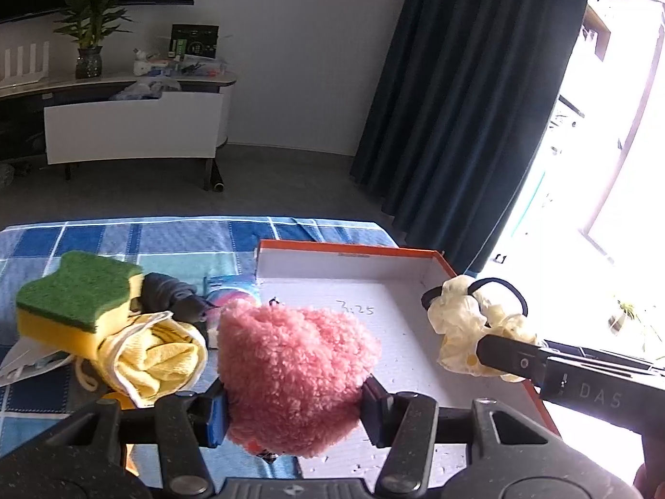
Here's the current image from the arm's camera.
Question: Can you tell how far the orange-rimmed white box is from the camera (centimetres)?
Answer: 40.0 centimeters

Question: Can you tell how far the scrunchie is from the camera (centimetres)?
Answer: 18.6 centimeters

Question: Can you tell how far the TV console is from the camera (centimetres)?
Answer: 93.6 centimeters

Question: Can you tell how far the blue checked cloth at <33, 247> is from the camera (centimetres)?
Answer: 35.0 centimeters

Question: Can you tell how far the yellow cloth at <158, 357> is from the camera (centimetres)?
Answer: 24.0 centimeters

Question: Can you tell how far the fluffy pink sock is from the camera (centimetres)?
Answer: 11.4 centimeters

